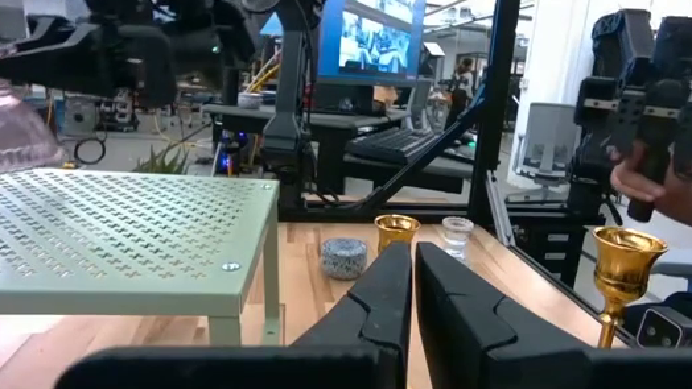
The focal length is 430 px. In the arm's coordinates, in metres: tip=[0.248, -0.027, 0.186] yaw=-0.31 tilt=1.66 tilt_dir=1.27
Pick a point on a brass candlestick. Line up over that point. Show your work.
Brass candlestick: at (630, 248)
Spot straight below the gripper: below the picture
Gap right in the picture ≈ 0.109 m
Gap up in the picture ≈ 0.080 m
Picture right, in the arm's axes = (cos(yaw), sin(yaw)) = (cos(-0.31), sin(-0.31)) = (0.952, -0.305)
Picture up, in the arm's axes = (-sin(yaw), cos(yaw)) = (0.305, 0.952)
Move = gap right × picture right + gap up × picture up = 0.109 × (0.952, -0.305) + 0.080 × (0.305, 0.952) = (0.128, 0.043) m
Goal = tip + move = (0.248, -0.027) + (0.128, 0.043) = (0.376, 0.016) m
Distance to move = √(0.128² + 0.043²) = 0.135 m
Lined up to begin with (within 0.02 m)? 0.135 ≥ 0.02, so no
